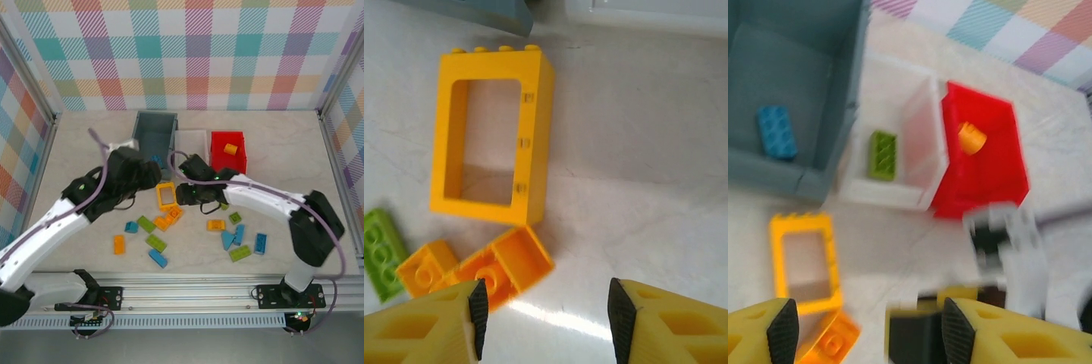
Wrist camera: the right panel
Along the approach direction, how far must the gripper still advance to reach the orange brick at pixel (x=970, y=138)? 399 mm.
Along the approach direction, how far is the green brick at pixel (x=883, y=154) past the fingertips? 328 mm.
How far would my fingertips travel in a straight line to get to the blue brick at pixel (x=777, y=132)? 308 mm.
